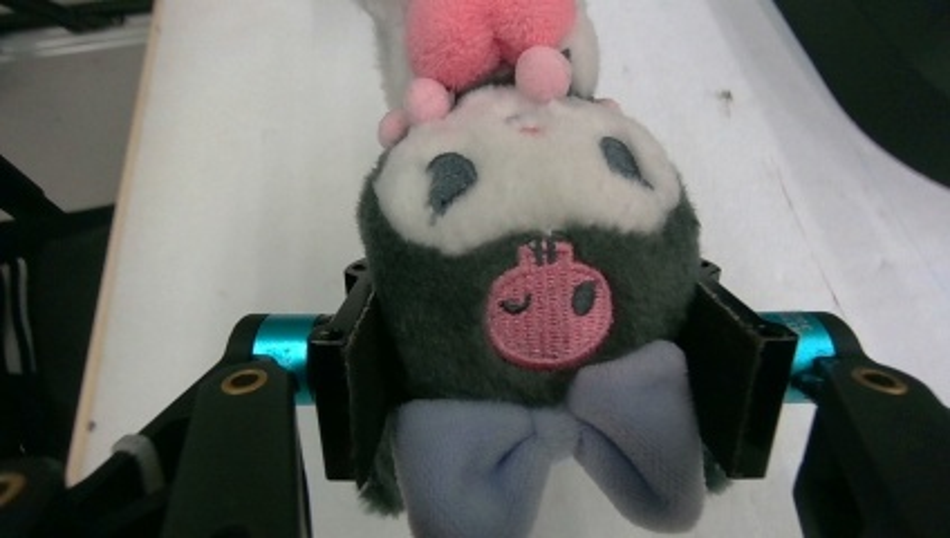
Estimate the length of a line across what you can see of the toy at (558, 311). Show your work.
Actual size: about 4.3 cm
Endpoints: (384, 313), (685, 311)
Size in pixels = sqrt((685 - 384)^2 + (313 - 311)^2) = 301 px
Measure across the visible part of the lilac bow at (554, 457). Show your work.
Actual size: about 4.2 cm
Endpoints: (402, 488), (696, 430)
Size in pixels = sqrt((696 - 402)^2 + (488 - 430)^2) = 300 px
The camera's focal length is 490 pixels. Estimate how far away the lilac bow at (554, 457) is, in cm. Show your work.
Distance = focal length * actual size / size in pixels = 490 * 4.2 / 300 = 6.9 cm
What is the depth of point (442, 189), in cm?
6.3
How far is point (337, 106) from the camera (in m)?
0.22
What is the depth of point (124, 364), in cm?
17.9
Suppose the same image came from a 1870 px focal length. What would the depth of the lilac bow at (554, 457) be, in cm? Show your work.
Distance = focal length * actual size / size in pixels = 1870 * 4.2 / 300 = 26.2 cm
